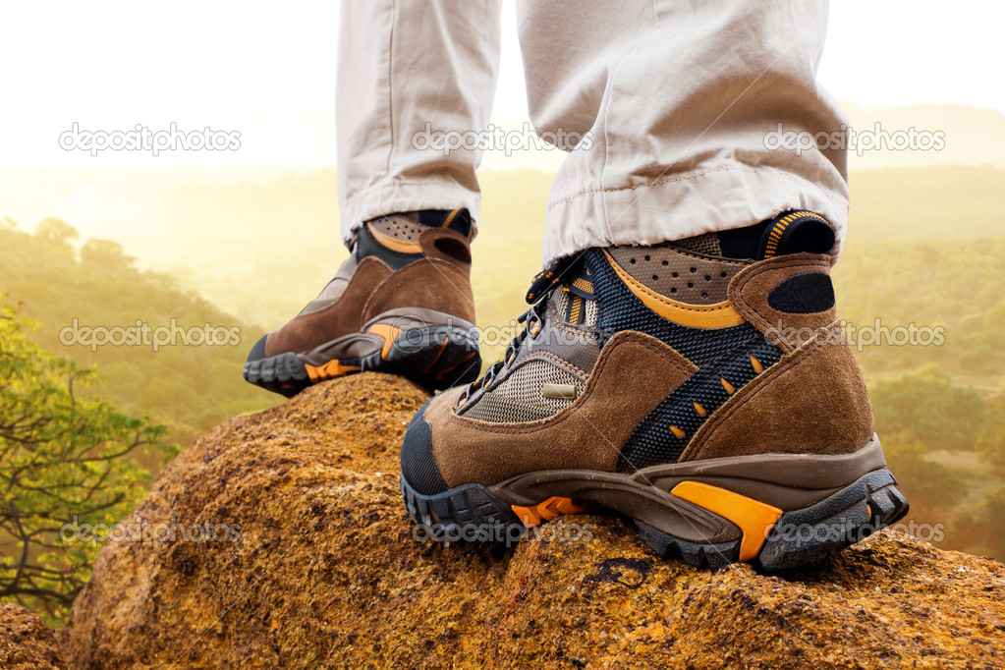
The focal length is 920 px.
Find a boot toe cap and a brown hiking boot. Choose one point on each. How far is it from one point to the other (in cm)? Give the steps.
Boot toe cap: pixel (421, 457), depth: about 61.2 cm
Brown hiking boot: pixel (670, 405), depth: about 52.4 cm
Gap across the image: about 15.5 cm
Depth gap = 61.2 - 52.4 = 8.8 cm
Total distance = sqrt(gap across the image^2 + depth gap^2) = sqrt(15.5^2 + 8.8^2) = 17.8 cm
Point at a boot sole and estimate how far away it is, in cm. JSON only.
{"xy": [695, 505], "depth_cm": 51.9}
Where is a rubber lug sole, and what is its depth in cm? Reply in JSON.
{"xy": [771, 556], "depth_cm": 50.1}
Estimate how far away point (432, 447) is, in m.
0.608
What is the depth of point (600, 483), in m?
0.549
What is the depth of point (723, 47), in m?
0.488
